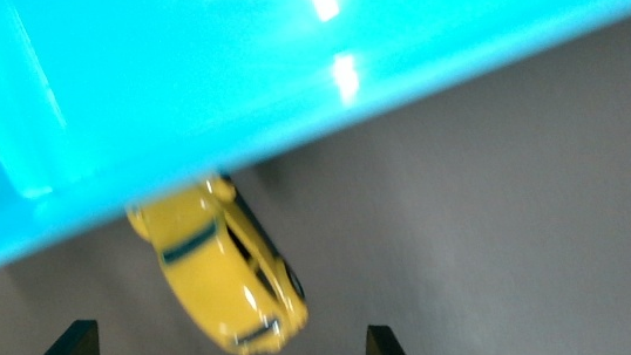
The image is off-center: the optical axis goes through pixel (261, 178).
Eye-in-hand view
What is the position of the yellow beetle car relative to the gripper's fingertip point, as x, y, z in centimetres with camera axes x forward, y right, z down?

(2.9, -0.6, -2.5)

